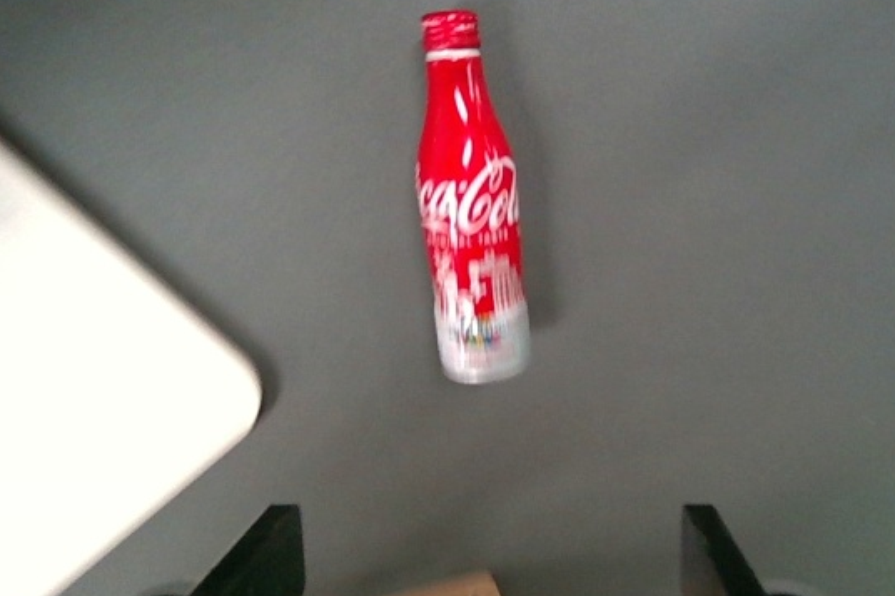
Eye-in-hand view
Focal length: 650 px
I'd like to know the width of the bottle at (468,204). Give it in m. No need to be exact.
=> Maybe 0.05 m.
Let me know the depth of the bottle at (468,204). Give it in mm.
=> 315 mm or so.
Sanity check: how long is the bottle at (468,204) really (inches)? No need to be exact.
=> 7 in, roughly.
